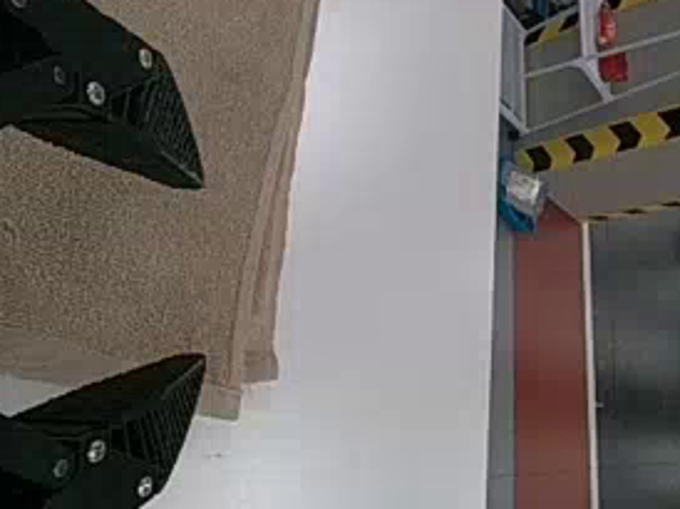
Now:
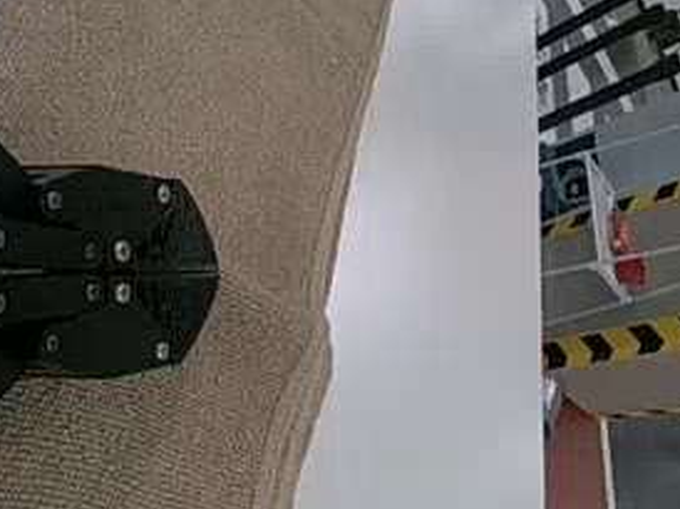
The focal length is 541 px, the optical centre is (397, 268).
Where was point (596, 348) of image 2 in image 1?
[579, 149]
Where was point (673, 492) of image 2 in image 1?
[647, 291]
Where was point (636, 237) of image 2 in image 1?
[622, 33]
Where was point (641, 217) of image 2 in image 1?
[628, 14]
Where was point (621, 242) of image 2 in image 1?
[607, 38]
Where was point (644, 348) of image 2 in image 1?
[623, 146]
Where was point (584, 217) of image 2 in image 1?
[574, 18]
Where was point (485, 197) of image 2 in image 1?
out of view
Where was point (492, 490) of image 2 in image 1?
[455, 125]
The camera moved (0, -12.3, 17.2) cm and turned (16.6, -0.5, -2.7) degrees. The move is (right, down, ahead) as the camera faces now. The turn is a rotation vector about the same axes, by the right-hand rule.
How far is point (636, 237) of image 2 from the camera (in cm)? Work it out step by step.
In image 1: (622, 33)
Lens distortion: small
With the camera's turn undone = (622, 33) rotated by (-16.6, 0.5, 2.7) degrees = (617, 212)
Shift in y = 212 - 237 = -25 px
Pixels from centre = 212 - 268 = -56 px
Depth = (focal length × move down - pixels from centre × move ahead) / shift = (541 × (-12.3) - (-56) × 17.2) / (-25) = (-6654.3 - (-963.2)) / (-25) = -5691.1 / (-25) = 227.6 cm
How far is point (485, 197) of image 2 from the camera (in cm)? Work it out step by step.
In image 1: out of view, so can't triangulate
Depth ≈ 46.5 cm
